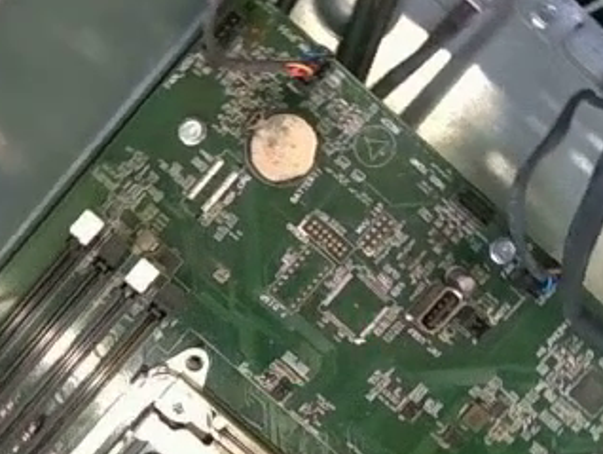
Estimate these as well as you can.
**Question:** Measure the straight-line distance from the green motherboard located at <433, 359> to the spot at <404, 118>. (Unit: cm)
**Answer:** 7.7 cm

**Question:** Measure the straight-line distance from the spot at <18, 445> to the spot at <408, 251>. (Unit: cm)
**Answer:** 13.6 cm

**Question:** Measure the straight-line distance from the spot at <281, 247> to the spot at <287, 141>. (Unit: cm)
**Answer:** 3.2 cm

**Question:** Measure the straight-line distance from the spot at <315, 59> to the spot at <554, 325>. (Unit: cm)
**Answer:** 11.1 cm

